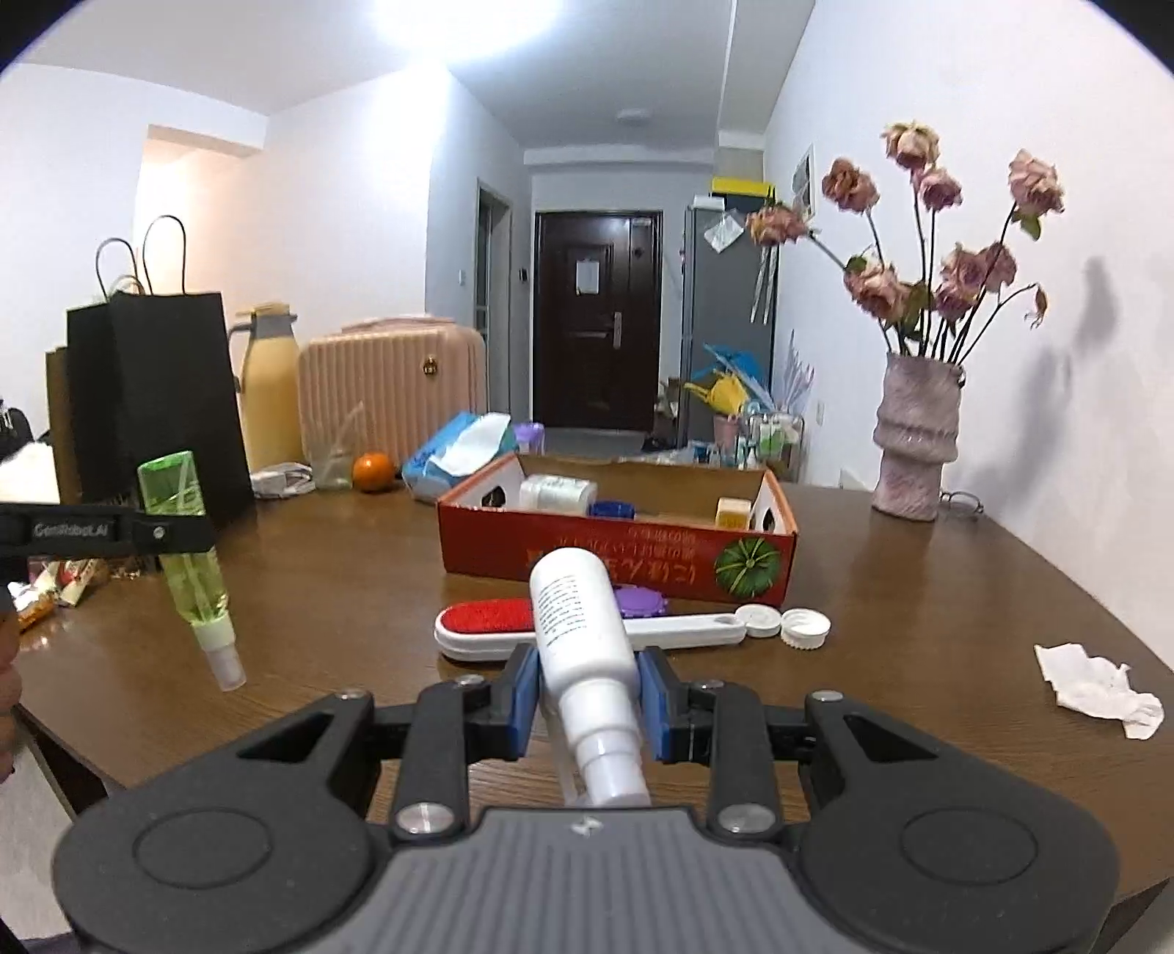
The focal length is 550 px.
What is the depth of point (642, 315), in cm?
474.4
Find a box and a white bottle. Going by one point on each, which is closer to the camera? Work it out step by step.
Box: pixel (674, 551), depth ~ 47.0 cm
White bottle: pixel (585, 650), depth ~ 13.6 cm
Compare the depths: 13.6 < 47.0
Closer to the camera: white bottle
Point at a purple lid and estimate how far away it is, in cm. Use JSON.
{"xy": [637, 601], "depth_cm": 44.5}
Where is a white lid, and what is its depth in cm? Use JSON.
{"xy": [805, 627], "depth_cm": 41.2}
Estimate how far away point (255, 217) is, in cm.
269.1
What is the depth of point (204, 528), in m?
0.200
